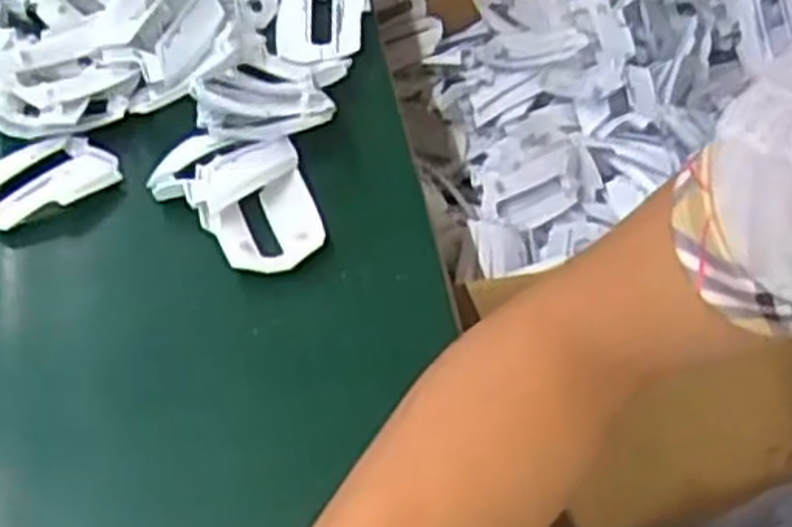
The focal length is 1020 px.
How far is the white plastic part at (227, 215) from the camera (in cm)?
56.3
